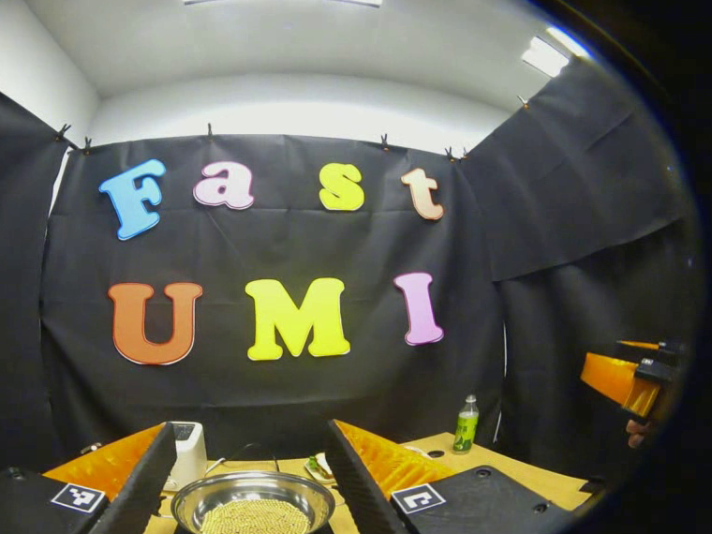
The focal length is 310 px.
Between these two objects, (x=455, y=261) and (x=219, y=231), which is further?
(x=455, y=261)

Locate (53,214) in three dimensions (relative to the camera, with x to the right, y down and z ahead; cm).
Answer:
(-107.0, -27.9, 66.7)

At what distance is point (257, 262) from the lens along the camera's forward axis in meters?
0.963

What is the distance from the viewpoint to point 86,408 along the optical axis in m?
0.548

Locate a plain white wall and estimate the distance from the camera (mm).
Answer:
[308, 113], 1764 mm

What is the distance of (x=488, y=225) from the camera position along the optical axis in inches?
51.12

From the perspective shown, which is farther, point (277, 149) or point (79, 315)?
point (277, 149)

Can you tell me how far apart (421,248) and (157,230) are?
3.256 ft

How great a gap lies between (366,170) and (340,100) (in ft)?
3.528

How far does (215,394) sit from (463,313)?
95.5cm

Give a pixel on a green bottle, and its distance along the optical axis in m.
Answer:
(466, 424), 0.685 m

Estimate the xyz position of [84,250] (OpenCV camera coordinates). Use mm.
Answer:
(-898, -95, 707)

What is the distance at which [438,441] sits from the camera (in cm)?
80.6

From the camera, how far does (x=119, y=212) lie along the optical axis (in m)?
0.812

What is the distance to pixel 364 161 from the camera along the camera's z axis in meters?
1.295

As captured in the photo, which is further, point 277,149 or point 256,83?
point 256,83

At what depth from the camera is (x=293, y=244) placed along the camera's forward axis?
1.015m

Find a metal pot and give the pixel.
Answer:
(253, 508)

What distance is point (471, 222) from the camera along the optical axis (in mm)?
1306

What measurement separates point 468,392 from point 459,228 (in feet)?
2.477
